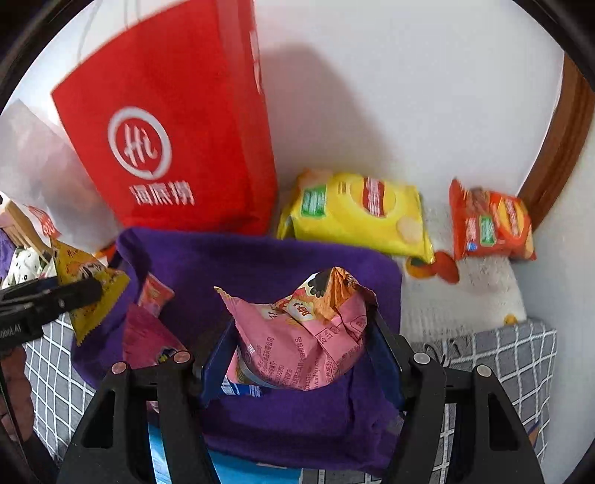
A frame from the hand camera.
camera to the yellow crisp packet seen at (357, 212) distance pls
Roughly 25 cm.
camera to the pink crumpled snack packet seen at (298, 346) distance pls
Roughly 9 cm.
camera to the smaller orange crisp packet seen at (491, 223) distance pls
Roughly 25 cm.
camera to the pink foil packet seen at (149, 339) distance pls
Roughly 15 cm.
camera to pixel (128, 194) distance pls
Roughly 21 cm.
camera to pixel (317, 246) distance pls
Roughly 24 cm.
